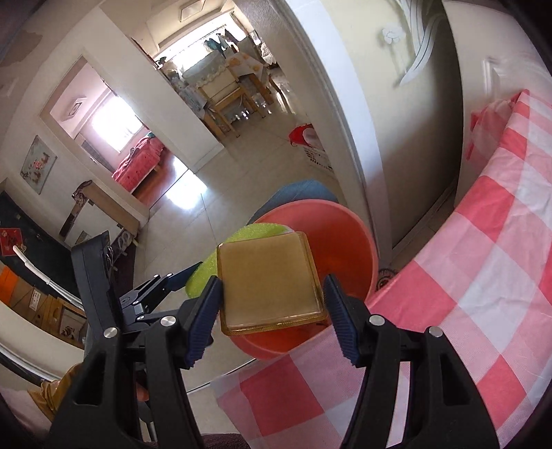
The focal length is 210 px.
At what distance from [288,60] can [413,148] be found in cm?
36.0

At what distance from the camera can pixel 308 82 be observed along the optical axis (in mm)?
314

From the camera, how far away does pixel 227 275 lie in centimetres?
12.0

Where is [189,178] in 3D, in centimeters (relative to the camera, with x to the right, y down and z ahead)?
(-91.9, -50.9, 215.9)

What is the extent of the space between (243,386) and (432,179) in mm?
724

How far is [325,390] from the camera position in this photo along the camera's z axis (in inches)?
4.29

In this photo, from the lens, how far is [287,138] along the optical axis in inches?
60.95

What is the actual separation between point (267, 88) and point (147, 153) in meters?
2.297

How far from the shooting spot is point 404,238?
0.640 m

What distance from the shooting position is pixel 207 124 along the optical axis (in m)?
2.017

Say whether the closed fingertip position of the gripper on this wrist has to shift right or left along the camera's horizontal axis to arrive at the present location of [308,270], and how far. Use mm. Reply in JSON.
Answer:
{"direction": "right", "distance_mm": 20}

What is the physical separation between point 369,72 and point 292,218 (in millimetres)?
295

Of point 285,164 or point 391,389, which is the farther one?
point 285,164

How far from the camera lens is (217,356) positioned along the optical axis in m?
0.812

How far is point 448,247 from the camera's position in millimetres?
114

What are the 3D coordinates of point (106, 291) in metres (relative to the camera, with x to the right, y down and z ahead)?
(-0.120, 0.048, 0.111)

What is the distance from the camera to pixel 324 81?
9.16 inches

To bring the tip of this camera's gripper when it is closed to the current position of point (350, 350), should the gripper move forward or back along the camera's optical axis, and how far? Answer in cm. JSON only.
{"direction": "back", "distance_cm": 6.0}

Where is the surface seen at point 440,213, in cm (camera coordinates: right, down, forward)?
(63.0, -4.4, 61.4)

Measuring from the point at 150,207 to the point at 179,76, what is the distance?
5.348 ft

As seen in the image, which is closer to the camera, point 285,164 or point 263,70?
point 285,164

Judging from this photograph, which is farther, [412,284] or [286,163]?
[286,163]

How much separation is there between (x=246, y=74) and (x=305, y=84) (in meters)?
2.076

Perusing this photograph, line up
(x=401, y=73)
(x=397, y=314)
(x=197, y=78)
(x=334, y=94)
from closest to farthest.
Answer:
(x=397, y=314), (x=334, y=94), (x=401, y=73), (x=197, y=78)

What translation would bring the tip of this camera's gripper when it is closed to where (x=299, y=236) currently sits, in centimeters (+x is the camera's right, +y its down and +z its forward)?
(1.6, -3.0, 0.4)

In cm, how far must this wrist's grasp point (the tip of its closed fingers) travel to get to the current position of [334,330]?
5.8

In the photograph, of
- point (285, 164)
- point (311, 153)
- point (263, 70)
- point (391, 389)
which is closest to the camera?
point (391, 389)
